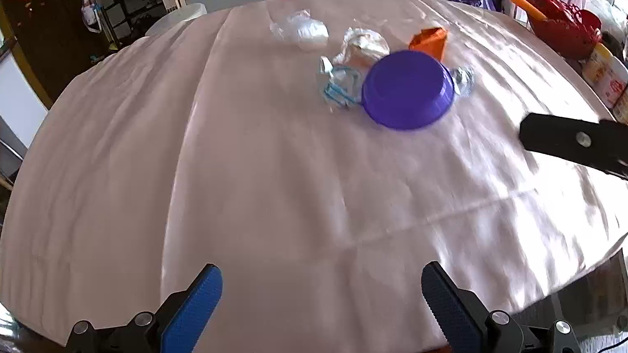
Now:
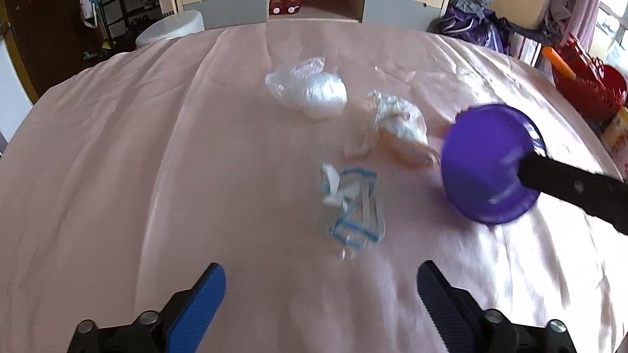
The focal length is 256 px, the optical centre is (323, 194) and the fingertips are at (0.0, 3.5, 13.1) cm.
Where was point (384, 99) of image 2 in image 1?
[353, 29]
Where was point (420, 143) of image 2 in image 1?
[381, 53]
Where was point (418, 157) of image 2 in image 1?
[380, 61]
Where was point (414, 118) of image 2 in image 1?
[376, 39]
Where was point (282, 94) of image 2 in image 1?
[282, 34]
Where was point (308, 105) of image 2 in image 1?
[300, 40]
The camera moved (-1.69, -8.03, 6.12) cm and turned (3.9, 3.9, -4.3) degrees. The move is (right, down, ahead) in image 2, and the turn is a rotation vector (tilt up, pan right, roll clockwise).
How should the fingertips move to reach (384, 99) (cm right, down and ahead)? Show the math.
Same point in image 1: (353, 29)
Lens distortion: too large to triangulate
Depth ≈ 16.8 cm
Right of the camera ≈ 4.3 cm
Down from the camera ≈ -6.7 cm
Offset = (right, down, depth) - fingertips = (4.3, -6.7, 16.8) - (0.0, 3.5, 13.1) = (4.3, -10.2, 3.7) cm
Would the fingertips close on that exact spot? no
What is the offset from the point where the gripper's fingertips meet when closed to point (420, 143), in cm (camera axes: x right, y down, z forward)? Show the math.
Same point in image 1: (381, 53)
Lens distortion: too large to triangulate
Depth ≈ 16.0 cm
Right of the camera ≈ 6.5 cm
Down from the camera ≈ -3.4 cm
Offset = (right, down, depth) - fingertips = (6.5, -3.4, 16.0) - (0.0, 3.5, 13.1) = (6.5, -6.9, 2.9) cm
Would the fingertips close on that exact spot? no
